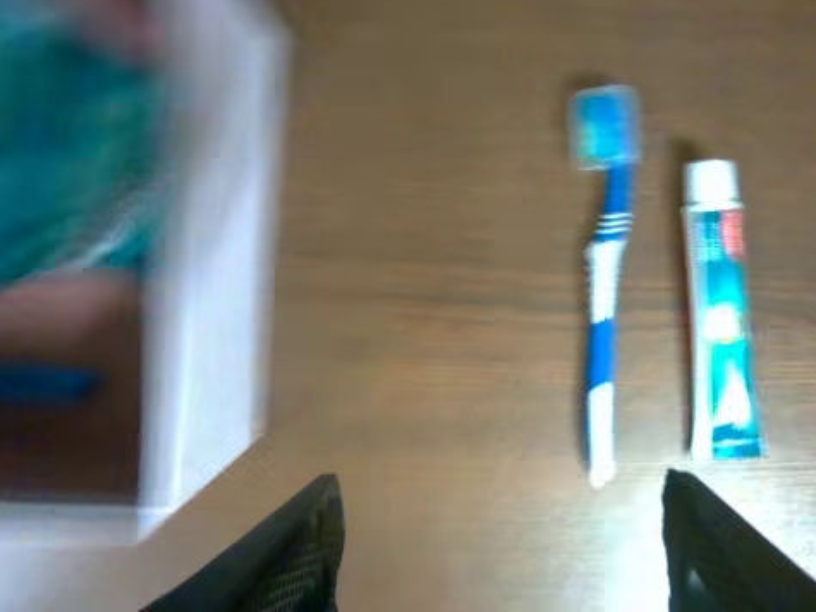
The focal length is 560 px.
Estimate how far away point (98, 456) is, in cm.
24.1
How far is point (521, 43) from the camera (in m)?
0.264
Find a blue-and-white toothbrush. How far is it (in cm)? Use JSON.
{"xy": [602, 286], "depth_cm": 26.2}
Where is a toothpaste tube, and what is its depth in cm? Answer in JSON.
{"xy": [722, 312], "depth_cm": 25.8}
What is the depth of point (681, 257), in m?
0.275
